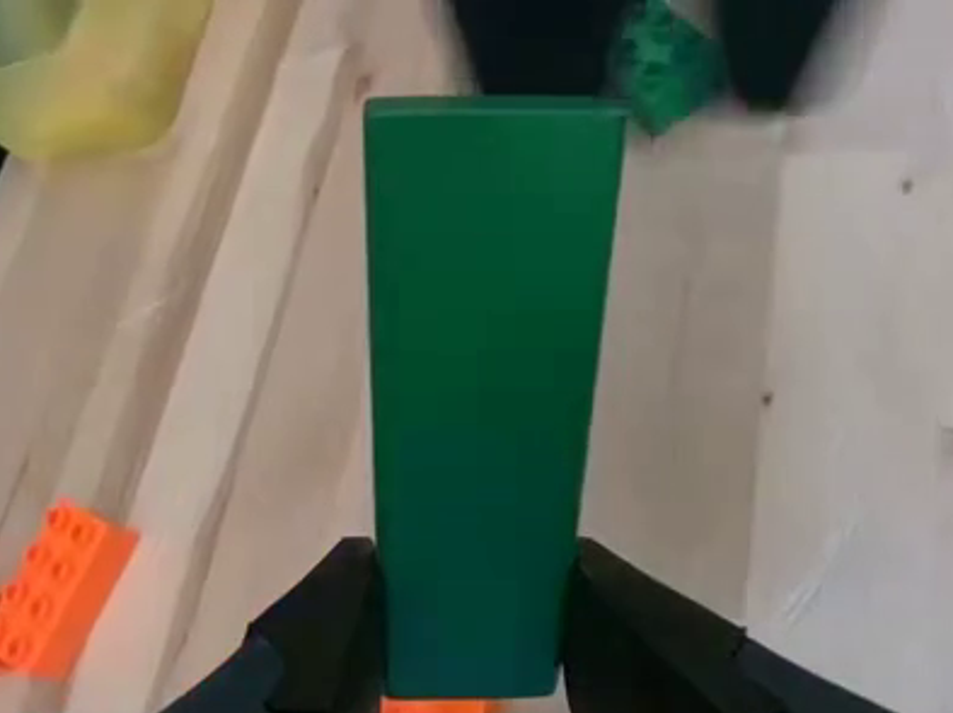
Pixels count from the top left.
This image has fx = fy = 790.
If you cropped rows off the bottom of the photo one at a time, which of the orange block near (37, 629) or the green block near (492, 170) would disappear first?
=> the orange block
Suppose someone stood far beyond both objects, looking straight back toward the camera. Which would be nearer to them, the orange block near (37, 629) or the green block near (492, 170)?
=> the orange block
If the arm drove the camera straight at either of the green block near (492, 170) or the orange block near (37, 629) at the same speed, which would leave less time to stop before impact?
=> the green block
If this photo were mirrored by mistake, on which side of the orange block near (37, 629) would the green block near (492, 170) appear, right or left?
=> left
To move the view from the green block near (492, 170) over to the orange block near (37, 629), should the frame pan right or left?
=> left
